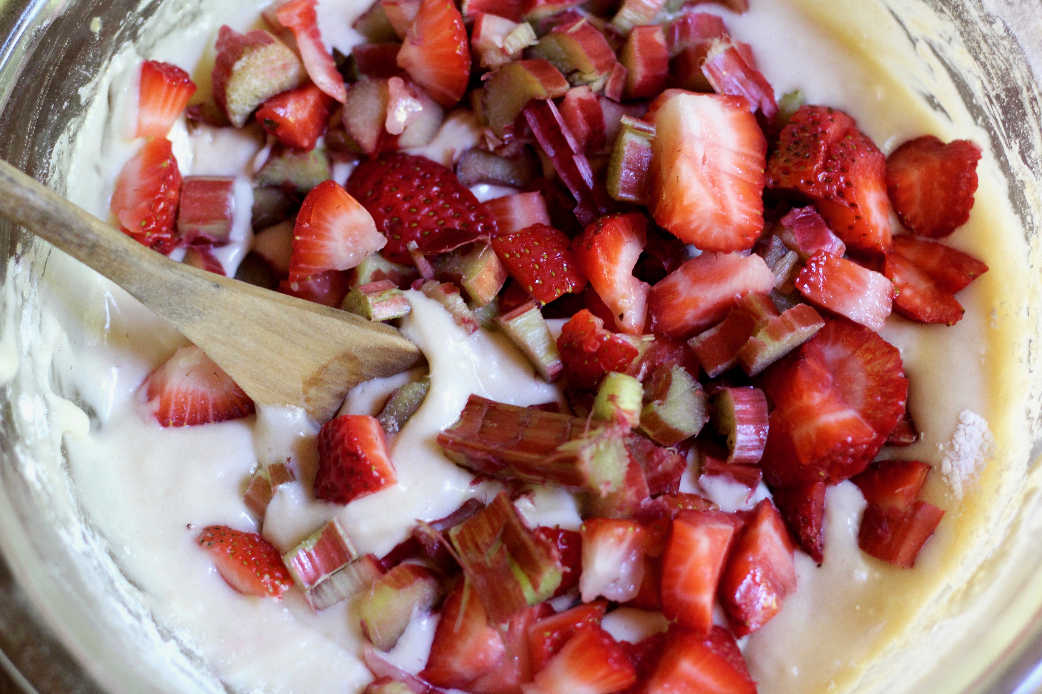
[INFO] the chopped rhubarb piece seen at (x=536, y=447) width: 1.4 centimeters
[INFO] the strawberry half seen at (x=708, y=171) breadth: 2.6 centimeters
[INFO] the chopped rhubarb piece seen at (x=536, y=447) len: 3.8 centimeters
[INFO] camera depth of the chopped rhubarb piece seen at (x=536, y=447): 20.2 centimeters
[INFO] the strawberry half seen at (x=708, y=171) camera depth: 22.0 centimeters
